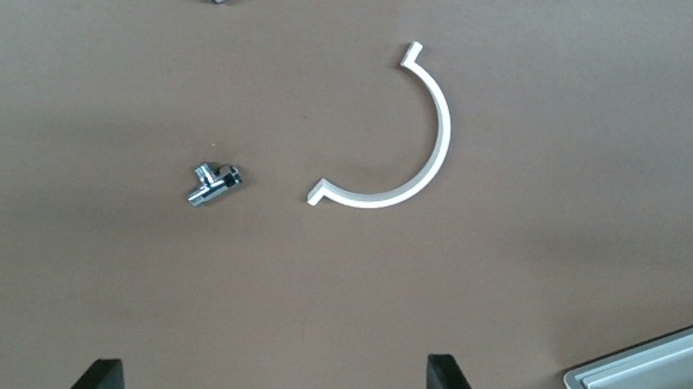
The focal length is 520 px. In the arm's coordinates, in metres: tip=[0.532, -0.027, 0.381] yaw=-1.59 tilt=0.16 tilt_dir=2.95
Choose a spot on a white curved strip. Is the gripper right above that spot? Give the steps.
White curved strip: at (325, 188)
Going straight down, the gripper lands at: (310, 141)
Gap right in the image ≈ 0.016 m
Gap up in the image ≈ -0.048 m
Image right, in the arm's axes = (cos(yaw), sin(yaw)) = (cos(-1.59), sin(-1.59)) = (-0.019, -1.000)
Image up, in the arm's axes = (-sin(yaw), cos(yaw)) = (1.000, -0.019)
Move = gap right × image right + gap up × image up = 0.016 × (-0.019, -1.000) + (-0.048) × (1.000, -0.019) = (-0.048, -0.015) m
Goal = tip + move = (0.532, -0.027) + (-0.048, -0.015) = (0.484, -0.042) m
Distance to move = √((-0.048)² + (-0.015)²) = 0.050 m
Lined up (within 0.02 m)? 0.050 ≥ 0.02, so no
